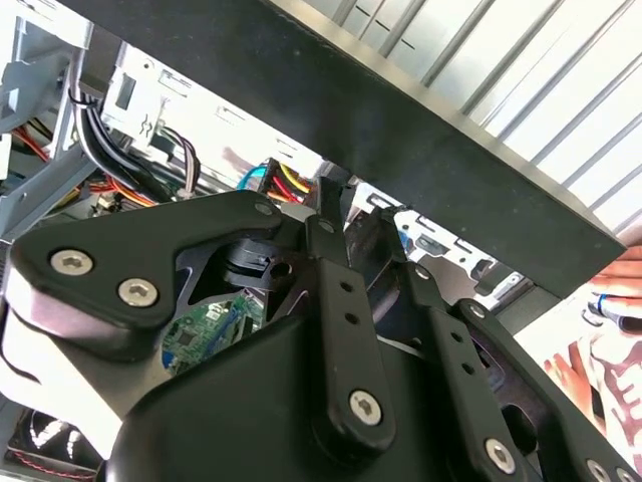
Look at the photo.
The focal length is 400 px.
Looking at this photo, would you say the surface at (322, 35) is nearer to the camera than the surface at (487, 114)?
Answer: Yes.
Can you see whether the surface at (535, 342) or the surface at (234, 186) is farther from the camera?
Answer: surface at (535, 342)
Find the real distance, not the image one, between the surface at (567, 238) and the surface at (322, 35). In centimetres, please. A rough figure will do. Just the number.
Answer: 13
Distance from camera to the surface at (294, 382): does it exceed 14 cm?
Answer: No.
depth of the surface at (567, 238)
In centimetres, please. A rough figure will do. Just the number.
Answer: 17
